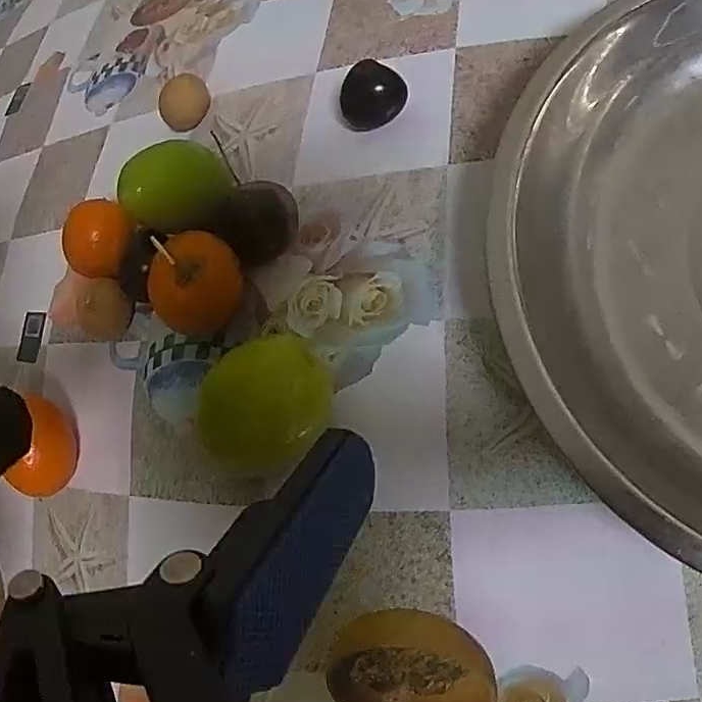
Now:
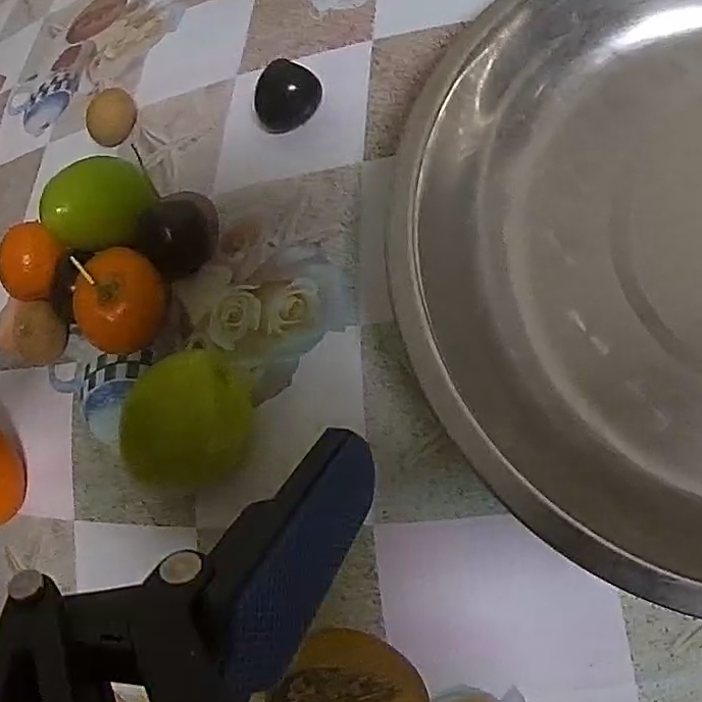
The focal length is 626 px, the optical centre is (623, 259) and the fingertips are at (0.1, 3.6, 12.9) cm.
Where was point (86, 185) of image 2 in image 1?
[164, 167]
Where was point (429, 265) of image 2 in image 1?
[524, 265]
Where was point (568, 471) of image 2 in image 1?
[646, 463]
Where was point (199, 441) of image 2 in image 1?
[280, 423]
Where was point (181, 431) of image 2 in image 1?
[263, 412]
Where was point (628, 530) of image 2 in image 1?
out of view
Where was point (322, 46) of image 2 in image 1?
[404, 49]
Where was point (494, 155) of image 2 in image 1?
[584, 166]
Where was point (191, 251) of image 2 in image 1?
[270, 239]
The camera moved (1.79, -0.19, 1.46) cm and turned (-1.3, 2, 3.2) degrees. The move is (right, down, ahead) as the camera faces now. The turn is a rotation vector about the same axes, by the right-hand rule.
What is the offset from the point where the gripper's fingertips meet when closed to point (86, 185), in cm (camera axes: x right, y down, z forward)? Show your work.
Same point in image 1: (164, 167)
Lens distortion: too large to triangulate
Estimated depth ≈ 16.2 cm
Right of the camera ≈ -19.3 cm
Down from the camera ≈ -2.7 cm
Offset = (right, down, depth) - fingertips = (-19.3, -2.7, 16.2) - (0.1, 3.6, 12.9) = (-19.4, -6.3, 3.3) cm
Would closing now pinch that exact spot? no
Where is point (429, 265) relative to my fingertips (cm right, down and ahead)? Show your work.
Same point in image 1: (524, 265)
Lens distortion: too large to triangulate
Estimated depth ≈ 16.3 cm
Right of the camera ≈ -5.2 cm
Down from the camera ≈ 0.2 cm
Offset = (right, down, depth) - fingertips = (-5.2, 0.2, 16.3) - (0.1, 3.6, 12.9) = (-5.3, -3.4, 3.4) cm
Would closing now pinch that exact spot? no
